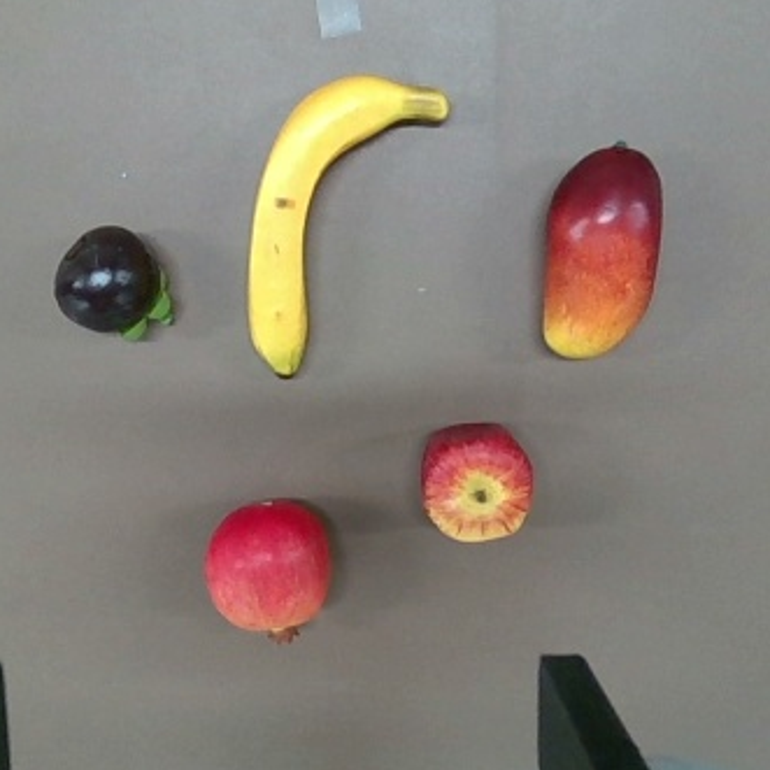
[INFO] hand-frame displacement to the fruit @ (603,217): Right: 15.4 cm; up: 9.8 cm; forward: 32.9 cm
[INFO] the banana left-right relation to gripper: Right
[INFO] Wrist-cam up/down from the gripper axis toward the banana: Up
